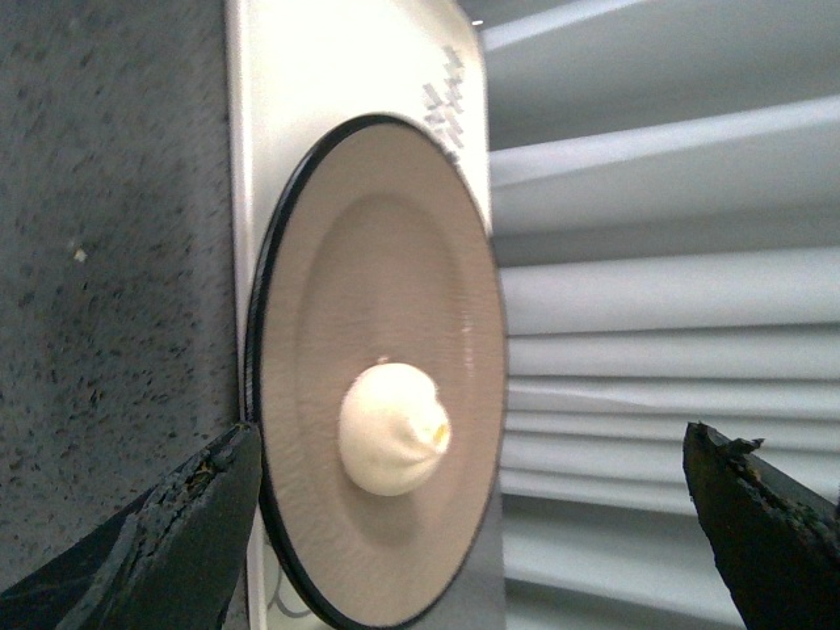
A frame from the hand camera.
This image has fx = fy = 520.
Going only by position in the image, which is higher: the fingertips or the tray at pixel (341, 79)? the tray at pixel (341, 79)
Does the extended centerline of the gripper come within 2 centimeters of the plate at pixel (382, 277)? no
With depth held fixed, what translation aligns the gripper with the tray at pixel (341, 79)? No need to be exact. 5 centimeters to the left / 4 centimeters up
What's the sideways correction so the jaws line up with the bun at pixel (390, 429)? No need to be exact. 2 centimeters to the left
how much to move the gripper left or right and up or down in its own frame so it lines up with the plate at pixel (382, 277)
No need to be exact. 3 centimeters to the left / 4 centimeters down
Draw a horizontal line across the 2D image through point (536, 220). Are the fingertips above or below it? below
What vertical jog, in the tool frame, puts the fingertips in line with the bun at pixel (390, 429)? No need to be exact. 8 centimeters down
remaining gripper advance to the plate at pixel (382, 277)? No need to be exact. 16 centimeters
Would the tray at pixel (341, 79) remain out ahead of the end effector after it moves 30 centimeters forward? no
